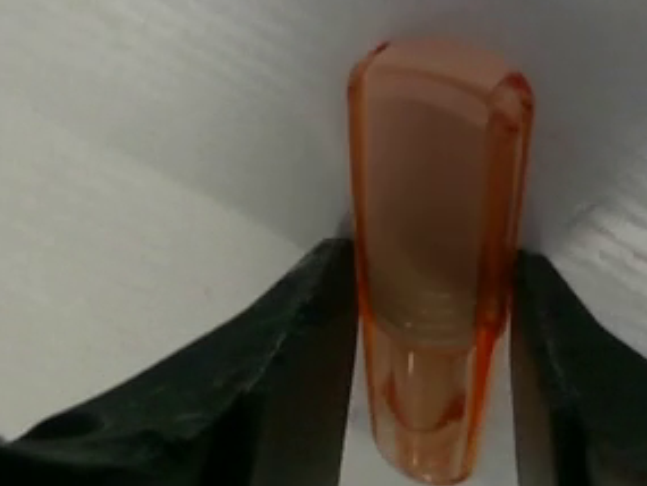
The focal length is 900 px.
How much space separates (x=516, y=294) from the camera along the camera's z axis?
0.129 metres

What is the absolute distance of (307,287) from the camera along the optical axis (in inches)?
4.88

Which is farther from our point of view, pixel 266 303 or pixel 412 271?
pixel 412 271

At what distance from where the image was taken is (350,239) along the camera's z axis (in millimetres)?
150

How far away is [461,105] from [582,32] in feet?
0.069

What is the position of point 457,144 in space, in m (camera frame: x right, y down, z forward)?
(0.019, -0.014, 0.125)

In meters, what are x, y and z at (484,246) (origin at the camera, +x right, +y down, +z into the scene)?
(0.025, 0.001, 0.134)

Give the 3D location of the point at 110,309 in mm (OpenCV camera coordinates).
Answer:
(-37, 12, 169)

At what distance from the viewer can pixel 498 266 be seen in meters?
0.137

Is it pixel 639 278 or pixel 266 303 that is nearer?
pixel 266 303

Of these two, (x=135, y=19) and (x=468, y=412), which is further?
(x=468, y=412)

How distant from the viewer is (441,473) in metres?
0.169

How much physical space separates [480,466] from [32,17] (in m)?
0.114

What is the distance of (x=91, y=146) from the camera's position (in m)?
0.150

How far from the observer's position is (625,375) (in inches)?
3.48

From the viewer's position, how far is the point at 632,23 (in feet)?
0.395

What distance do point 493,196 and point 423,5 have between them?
2.9 centimetres

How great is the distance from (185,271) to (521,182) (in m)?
0.061

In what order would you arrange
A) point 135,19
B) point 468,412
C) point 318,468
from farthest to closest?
point 468,412, point 135,19, point 318,468

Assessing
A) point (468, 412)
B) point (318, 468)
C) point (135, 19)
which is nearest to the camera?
point (318, 468)

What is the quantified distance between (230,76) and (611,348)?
0.236ft

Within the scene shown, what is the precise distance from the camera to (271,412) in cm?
8.7

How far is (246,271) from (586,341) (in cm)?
7.4
